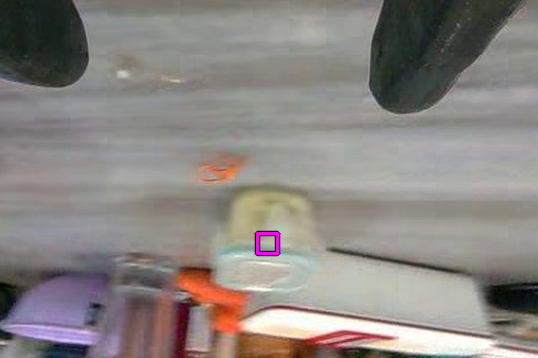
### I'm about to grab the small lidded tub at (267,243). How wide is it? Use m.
~0.065 m

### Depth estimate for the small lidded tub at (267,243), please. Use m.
~0.269 m

